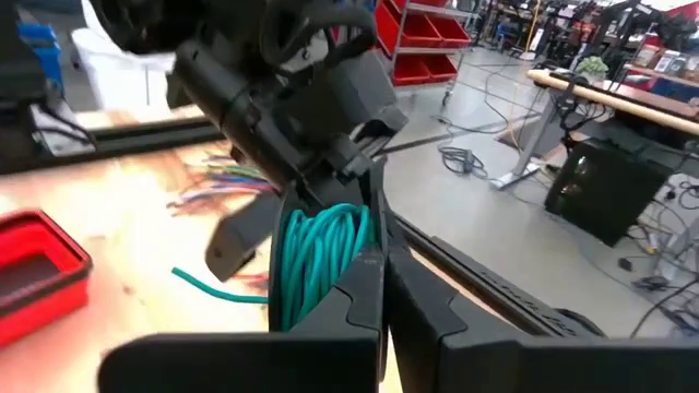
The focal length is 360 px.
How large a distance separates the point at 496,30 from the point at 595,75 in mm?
3840

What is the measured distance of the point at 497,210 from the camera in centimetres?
219.3

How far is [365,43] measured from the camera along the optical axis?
0.607 ft

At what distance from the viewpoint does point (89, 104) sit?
6.510 ft

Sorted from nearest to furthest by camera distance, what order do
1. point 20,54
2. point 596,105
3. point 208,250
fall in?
point 208,250, point 20,54, point 596,105

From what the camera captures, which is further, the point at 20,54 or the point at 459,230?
the point at 459,230

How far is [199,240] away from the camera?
0.430 m

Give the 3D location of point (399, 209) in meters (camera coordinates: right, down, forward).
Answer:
(0.271, 0.061, 2.005)

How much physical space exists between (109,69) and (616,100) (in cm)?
248.1

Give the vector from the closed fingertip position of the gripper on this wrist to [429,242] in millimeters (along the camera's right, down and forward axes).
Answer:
(97, 42, 375)

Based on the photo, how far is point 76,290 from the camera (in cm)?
31.2

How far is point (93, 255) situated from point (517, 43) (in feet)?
19.291

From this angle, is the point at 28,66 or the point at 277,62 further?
the point at 28,66

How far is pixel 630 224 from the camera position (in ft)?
6.606

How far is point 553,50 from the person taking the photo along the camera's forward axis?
4.770m

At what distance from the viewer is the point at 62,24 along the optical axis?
2.762 meters

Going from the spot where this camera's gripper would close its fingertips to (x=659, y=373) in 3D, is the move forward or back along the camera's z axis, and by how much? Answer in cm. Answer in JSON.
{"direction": "back", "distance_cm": 7.3}

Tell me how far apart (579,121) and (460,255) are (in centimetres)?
227.8

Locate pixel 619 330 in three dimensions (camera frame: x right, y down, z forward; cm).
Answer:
(116.9, 57.4, 152.5)

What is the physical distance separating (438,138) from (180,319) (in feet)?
9.547

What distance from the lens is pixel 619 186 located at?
6.523ft

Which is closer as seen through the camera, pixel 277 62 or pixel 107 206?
pixel 277 62

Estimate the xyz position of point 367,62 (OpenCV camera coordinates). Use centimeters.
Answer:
(0.9, -7.5, 19.5)

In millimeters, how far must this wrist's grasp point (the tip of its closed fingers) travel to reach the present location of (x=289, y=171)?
121

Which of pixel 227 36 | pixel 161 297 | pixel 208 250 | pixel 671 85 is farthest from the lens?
pixel 671 85

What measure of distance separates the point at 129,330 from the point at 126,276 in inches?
2.72

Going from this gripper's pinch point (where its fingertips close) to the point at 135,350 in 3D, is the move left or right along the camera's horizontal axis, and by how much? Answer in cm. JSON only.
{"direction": "left", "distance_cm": 3.2}
